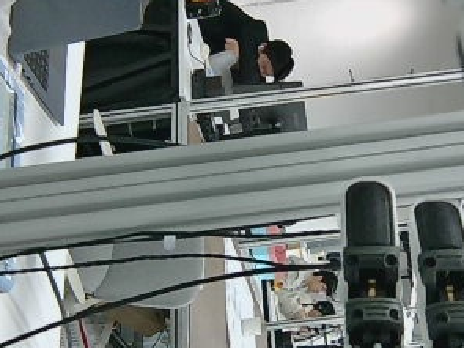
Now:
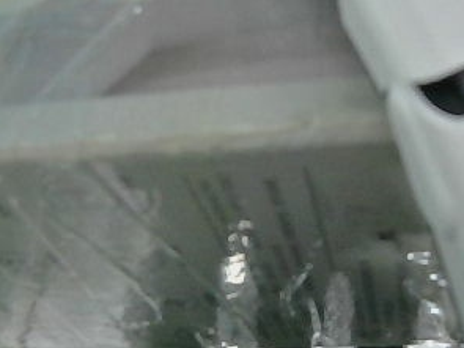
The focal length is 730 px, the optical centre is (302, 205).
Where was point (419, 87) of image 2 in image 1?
moved
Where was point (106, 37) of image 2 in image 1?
out of view
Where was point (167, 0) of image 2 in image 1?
out of view
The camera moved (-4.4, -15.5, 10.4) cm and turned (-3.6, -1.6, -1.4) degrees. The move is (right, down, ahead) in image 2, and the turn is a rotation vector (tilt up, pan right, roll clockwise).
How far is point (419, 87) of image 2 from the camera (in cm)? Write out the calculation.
In image 1: it moved, so can't triangulate
Depth ~ 8.0 cm
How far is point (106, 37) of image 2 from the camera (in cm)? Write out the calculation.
In image 1: out of view, so can't triangulate
Depth ~ 10.0 cm
